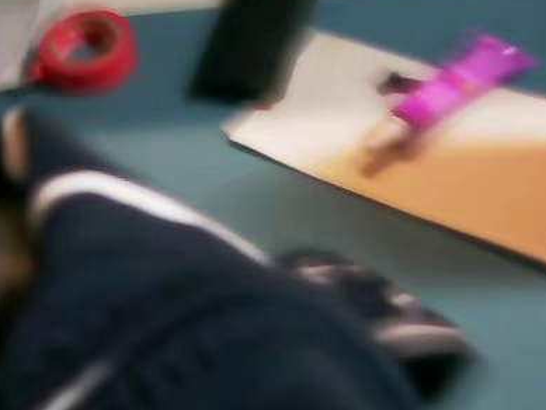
- 20 centimeters: is the surface at x=253, y=42 farther than that from the camera?
Options: Yes | No
- Yes
- Tell me how far it is between the surface at x=386, y=250 and the surface at x=184, y=41.
Options: 32 centimeters | 65 centimeters | 132 centimeters | 15 centimeters
- 15 centimeters
- Report the point-to-point distance between the surface at x=107, y=98 and the surface at x=503, y=212.
Options: 70 centimeters | 18 centimeters | 35 centimeters
- 18 centimeters
- The surface at x=184, y=41 and the surface at x=169, y=162: which is further from the camera?
Options: the surface at x=169, y=162 | the surface at x=184, y=41
- the surface at x=184, y=41
- From the viewpoint of this shot, is the surface at x=341, y=139 under 20 centimeters away?
Options: No | Yes
- No
- distance from the surface at x=341, y=139 to the surface at x=253, y=42?
Options: 4 centimeters | 7 centimeters
- 7 centimeters
- Camera distance of the surface at x=386, y=250?
Options: 32 centimeters | 68 centimeters | 144 centimeters | 305 centimeters
- 32 centimeters
- Report the depth value at the surface at x=107, y=98.
Options: 76 centimeters | 37 centimeters
- 37 centimeters
